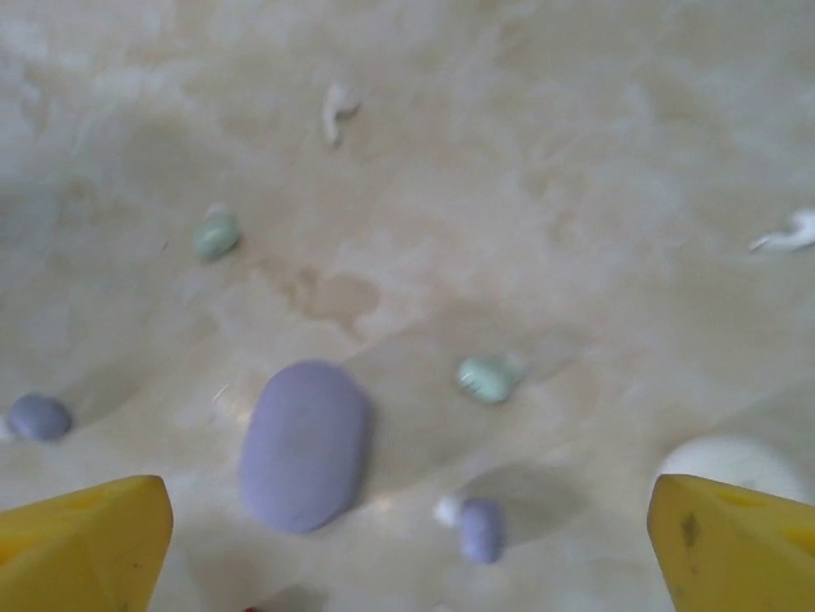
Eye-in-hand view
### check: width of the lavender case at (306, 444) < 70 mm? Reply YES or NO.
YES

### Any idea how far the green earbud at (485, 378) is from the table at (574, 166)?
It's about 120 mm.

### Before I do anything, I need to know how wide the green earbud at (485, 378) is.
21 mm wide.

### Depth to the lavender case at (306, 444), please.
The lavender case at (306, 444) sits about 176 mm away.

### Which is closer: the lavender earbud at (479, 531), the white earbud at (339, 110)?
Going with the lavender earbud.

